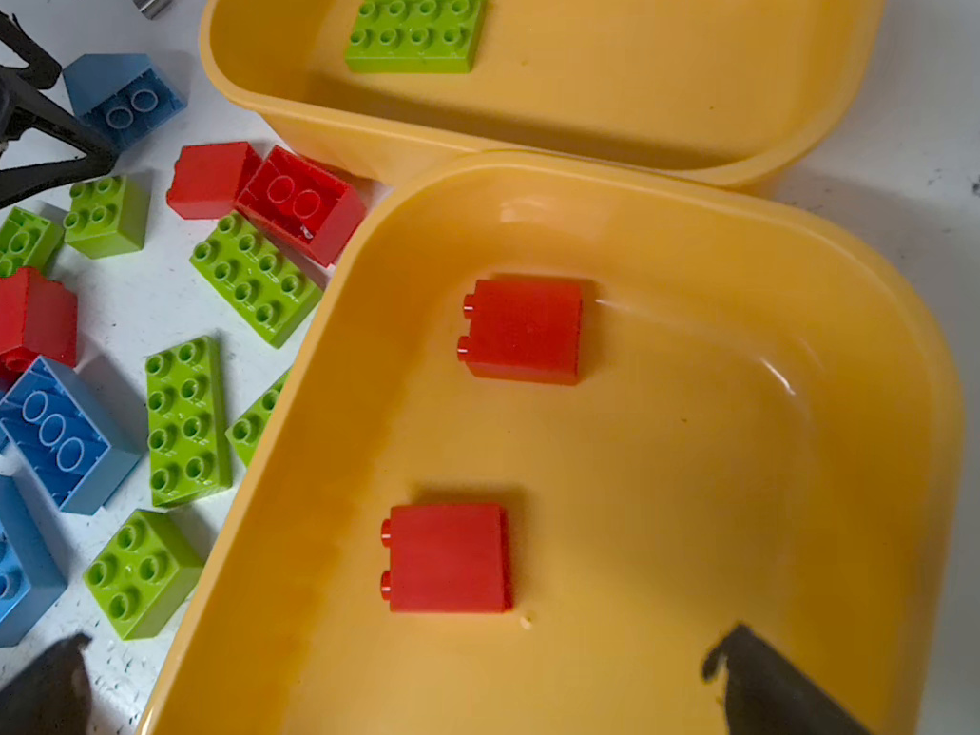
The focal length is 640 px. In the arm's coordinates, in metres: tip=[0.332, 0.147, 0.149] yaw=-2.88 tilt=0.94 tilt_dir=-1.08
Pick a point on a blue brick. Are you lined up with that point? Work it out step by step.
Blue brick: pixel (3, 581)
Where the gripper would land if lowered straight down: (524, 645)
Error right in the image ≈ -0.204 m
Error up in the image ≈ 0.022 m
Image right, in the arm's axes = (cos(yaw), sin(yaw)) = (cos(-2.88), sin(-2.88)) = (-0.966, -0.259)
Image up, in the arm's axes = (-sin(yaw), cos(yaw)) = (0.259, -0.966)
Move = error right * image right + error up * image up = -0.204 * (-0.966, -0.259) + 0.022 * (0.259, -0.966) = (0.203, 0.032) m
New position = tip + move = (0.332, 0.147) + (0.203, 0.032) = (0.535, 0.179) m
Length of the move = sqrt(0.203^2 + 0.032^2) = 0.206 m
Lined up (within 0.02 m)? 0.206 >= 0.02, so no
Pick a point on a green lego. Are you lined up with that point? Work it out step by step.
Green lego: pixel (142, 577)
Where the gripper would land if lowered straight down: (524, 645)
Error right in the image ≈ -0.138 m
Error up in the image ≈ 0.021 m
Image right, in the arm's axes = (cos(yaw), sin(yaw)) = (cos(-2.88), sin(-2.88)) = (-0.966, -0.259)
Image up, in the arm's axes = (-sin(yaw), cos(yaw)) = (0.259, -0.966)
Move = error right * image right + error up * image up = -0.138 * (-0.966, -0.259) + 0.021 * (0.259, -0.966) = (0.139, 0.015) m
New position = tip + move = (0.332, 0.147) + (0.139, 0.015) = (0.471, 0.162) m
Length of the move = sqrt(0.139^2 + 0.015^2) = 0.140 m
Lined up (within 0.02 m)? 0.140 >= 0.02, so no
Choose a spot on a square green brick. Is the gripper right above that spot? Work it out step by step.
Square green brick: pixel (104, 224)
Where the gripper would land if lowered straight down: (524, 645)
Error right in the image ≈ -0.186 m
Error up in the image ≈ 0.171 m
Image right, in the arm's axes = (cos(yaw), sin(yaw)) = (cos(-2.88), sin(-2.88)) = (-0.966, -0.259)
Image up, in the arm's axes = (-sin(yaw), cos(yaw)) = (0.259, -0.966)
Move = error right * image right + error up * image up = -0.186 * (-0.966, -0.259) + 0.171 * (0.259, -0.966) = (0.224, -0.117) m
New position = tip + move = (0.332, 0.147) + (0.224, -0.117) = (0.556, 0.030) m
Length of the move = sqrt(0.224^2 + (-0.117)^2) = 0.253 m
Lined up (within 0.02 m)? 0.253 >= 0.02, so no
